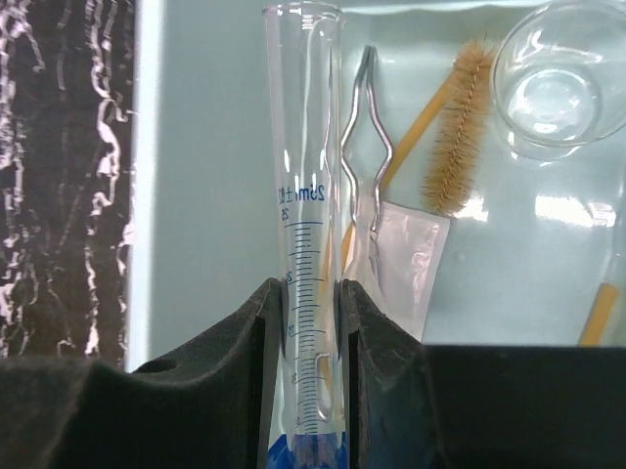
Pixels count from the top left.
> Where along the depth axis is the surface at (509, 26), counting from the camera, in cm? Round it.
20
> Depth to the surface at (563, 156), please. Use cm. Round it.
22
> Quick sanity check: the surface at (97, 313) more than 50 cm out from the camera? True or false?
false
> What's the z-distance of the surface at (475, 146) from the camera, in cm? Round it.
23
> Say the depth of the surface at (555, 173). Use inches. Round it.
9
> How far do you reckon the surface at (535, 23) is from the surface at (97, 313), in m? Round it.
0.39
